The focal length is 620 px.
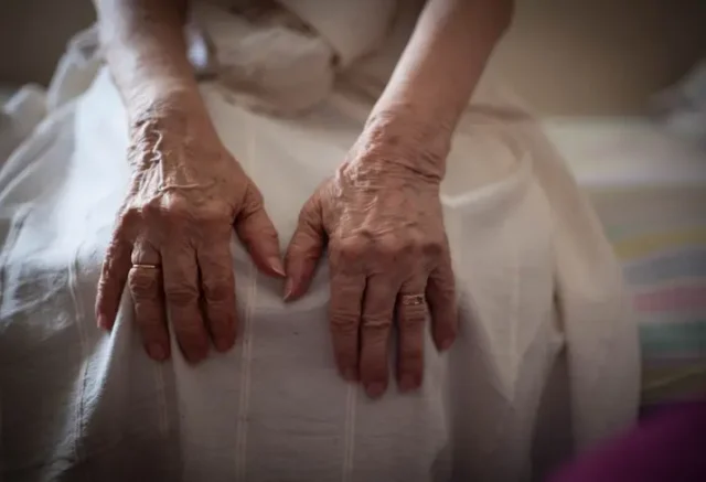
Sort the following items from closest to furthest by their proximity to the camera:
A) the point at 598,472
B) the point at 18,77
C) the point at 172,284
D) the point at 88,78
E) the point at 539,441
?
the point at 598,472 → the point at 172,284 → the point at 539,441 → the point at 88,78 → the point at 18,77

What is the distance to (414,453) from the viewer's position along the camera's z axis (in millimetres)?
584

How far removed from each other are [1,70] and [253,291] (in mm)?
979

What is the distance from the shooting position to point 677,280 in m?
0.73

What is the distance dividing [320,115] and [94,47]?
1.48 feet

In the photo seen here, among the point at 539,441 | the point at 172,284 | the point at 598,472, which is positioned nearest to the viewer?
the point at 598,472

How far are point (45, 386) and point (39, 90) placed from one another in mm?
614

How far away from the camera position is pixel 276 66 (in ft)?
2.25

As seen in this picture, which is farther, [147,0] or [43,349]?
[147,0]

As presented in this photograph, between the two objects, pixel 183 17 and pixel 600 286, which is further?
pixel 183 17

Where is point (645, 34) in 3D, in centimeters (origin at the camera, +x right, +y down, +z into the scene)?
(58, -41, 121)

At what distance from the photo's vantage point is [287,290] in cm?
56

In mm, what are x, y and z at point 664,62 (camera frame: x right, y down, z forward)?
(625, -358, 1236)

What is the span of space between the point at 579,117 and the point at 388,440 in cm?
93

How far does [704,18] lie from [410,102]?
898 millimetres

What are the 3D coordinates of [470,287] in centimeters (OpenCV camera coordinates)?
(11, 5, 60)

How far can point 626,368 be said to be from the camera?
2.09ft

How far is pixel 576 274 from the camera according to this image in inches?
25.6

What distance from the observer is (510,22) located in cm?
77

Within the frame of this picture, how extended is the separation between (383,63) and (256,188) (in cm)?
26

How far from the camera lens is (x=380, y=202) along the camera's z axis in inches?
22.4

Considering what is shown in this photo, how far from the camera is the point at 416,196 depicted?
59 centimetres

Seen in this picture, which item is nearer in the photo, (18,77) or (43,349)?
(43,349)
